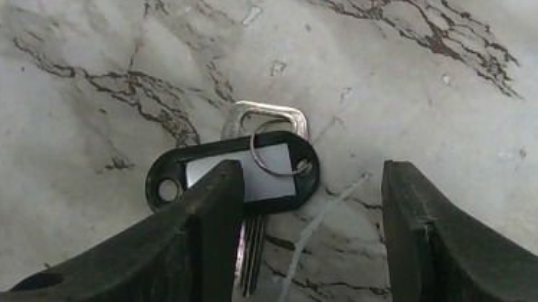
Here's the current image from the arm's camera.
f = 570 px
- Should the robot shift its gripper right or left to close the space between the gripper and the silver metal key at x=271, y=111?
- left
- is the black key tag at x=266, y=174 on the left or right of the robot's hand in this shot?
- left
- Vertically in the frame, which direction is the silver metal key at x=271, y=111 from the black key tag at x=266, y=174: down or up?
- up
